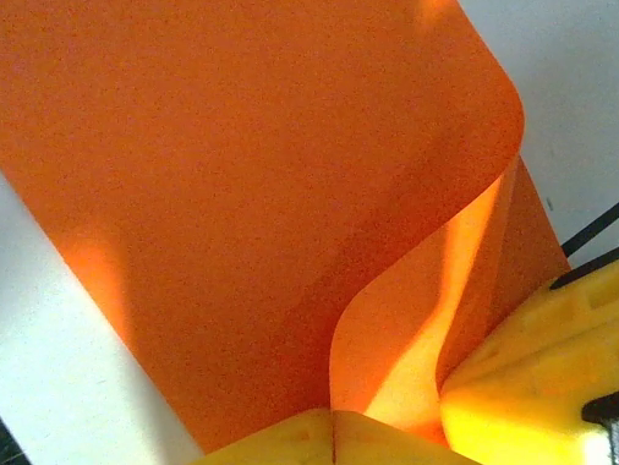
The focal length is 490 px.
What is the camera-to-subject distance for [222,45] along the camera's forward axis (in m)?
0.088

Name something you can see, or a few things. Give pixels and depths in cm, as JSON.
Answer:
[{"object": "sheet", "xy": [237, 147], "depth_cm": 8.9}]

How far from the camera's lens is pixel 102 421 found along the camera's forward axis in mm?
77

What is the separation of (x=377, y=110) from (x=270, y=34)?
2.6 centimetres

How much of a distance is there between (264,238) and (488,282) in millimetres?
54

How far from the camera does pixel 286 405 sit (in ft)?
0.295

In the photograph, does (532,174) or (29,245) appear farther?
(532,174)

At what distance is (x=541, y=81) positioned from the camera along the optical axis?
0.403 ft

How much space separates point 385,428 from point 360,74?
68 mm

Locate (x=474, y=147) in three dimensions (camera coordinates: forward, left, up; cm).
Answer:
(11.1, -3.8, 1.9)

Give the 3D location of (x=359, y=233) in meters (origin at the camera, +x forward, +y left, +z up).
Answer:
(0.098, -0.010, 0.000)

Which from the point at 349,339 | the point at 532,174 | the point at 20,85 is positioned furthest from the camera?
the point at 532,174

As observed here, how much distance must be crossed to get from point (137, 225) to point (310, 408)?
0.152 ft

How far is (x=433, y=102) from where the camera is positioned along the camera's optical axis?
10.7 centimetres

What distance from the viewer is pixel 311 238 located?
93 millimetres

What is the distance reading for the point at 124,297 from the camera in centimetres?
7.9

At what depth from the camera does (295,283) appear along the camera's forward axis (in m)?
0.092

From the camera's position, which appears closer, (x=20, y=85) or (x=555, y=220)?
(x=20, y=85)
